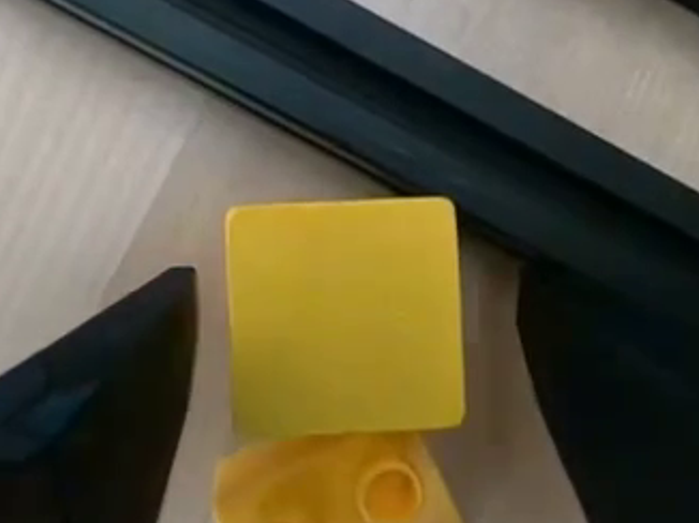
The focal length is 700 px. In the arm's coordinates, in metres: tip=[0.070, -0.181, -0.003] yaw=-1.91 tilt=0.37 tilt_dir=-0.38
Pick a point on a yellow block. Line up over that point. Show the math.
Yellow block: at (341, 316)
Spot straight below the gripper: (376, 299)
Error right in the image ~ -0.007 m
Error up in the image ~ 0.001 m
Image right, in the arm's axes = (cos(yaw), sin(yaw)) = (cos(-1.91), sin(-1.91)) = (-0.333, -0.943)
Image up, in the arm's axes = (-sin(yaw), cos(yaw)) = (0.943, -0.333)
Move = error right * image right + error up * image up = -0.007 * (-0.333, -0.943) + 0.001 * (0.943, -0.333) = (0.003, 0.006) m
Target = tip + move = (0.070, -0.181) + (0.003, 0.006) = (0.073, -0.175) m
Distance to move = sqrt(0.003**2 + 0.006**2) = 0.007 m
Lined up to begin with (within 0.02 m)? 0.007 < 0.02, so yes
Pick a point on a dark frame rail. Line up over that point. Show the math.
Dark frame rail: at (329, 73)
Spot straight below the gripper: (376, 299)
Error right in the image ~ -0.008 m
Error up in the image ~ 0.035 m
Image right, in the arm's axes = (cos(yaw), sin(yaw)) = (cos(-1.91), sin(-1.91)) = (-0.333, -0.943)
Image up, in the arm's axes = (-sin(yaw), cos(yaw)) = (0.943, -0.333)
Move = error right * image right + error up * image up = -0.008 * (-0.333, -0.943) + 0.035 * (0.943, -0.333) = (0.036, -0.004) m
Target = tip + move = (0.070, -0.181) + (0.036, -0.004) = (0.106, -0.185) m
Distance to move = sqrt(0.036**2 + (-0.004)**2) = 0.036 m
Lined up to begin with (within 0.02 m)? 0.036 >= 0.02, so no
